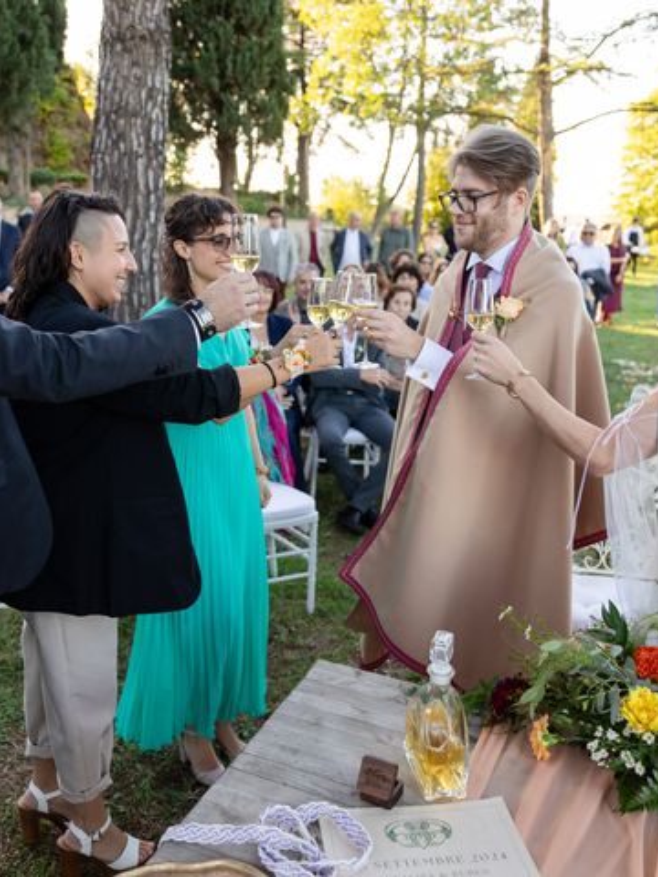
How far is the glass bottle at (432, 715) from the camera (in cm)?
166.9
